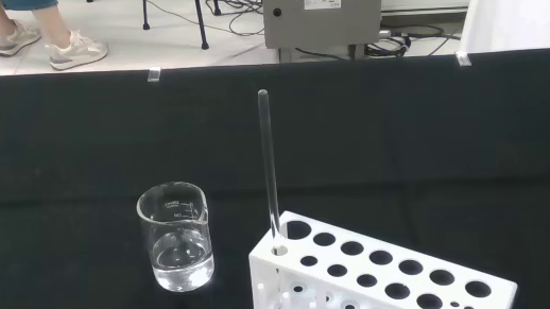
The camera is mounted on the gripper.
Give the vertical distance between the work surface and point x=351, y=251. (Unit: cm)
7.5 cm
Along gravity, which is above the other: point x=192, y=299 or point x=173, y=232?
Point x=173, y=232
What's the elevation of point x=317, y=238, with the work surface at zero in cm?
8.1 cm
